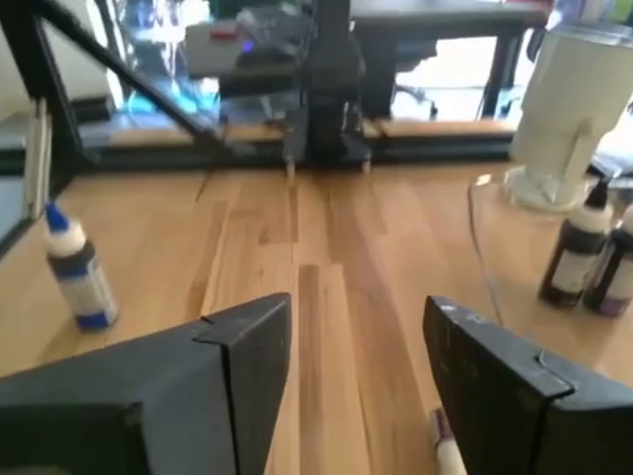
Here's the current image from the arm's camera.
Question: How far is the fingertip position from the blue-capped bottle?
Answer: 0.295 m

